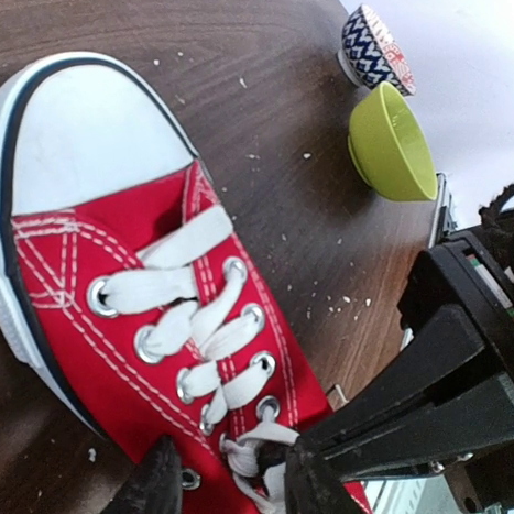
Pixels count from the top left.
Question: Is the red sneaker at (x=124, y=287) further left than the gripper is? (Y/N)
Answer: Y.

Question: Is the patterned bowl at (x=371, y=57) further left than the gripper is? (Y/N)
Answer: N.

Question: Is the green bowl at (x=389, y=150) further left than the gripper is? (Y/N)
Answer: N.

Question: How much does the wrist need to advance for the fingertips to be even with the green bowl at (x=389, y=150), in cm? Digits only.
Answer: 20.8

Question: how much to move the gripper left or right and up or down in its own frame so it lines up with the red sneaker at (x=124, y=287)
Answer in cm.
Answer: left by 2.7 / up by 4.5

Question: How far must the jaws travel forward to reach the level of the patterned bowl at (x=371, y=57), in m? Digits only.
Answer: 0.301

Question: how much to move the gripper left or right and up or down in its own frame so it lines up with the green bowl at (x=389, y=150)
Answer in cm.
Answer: right by 11.8 / up by 5.8

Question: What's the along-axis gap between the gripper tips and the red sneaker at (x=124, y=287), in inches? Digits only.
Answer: 0.5

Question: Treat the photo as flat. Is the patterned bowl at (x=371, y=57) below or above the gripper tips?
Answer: Above.

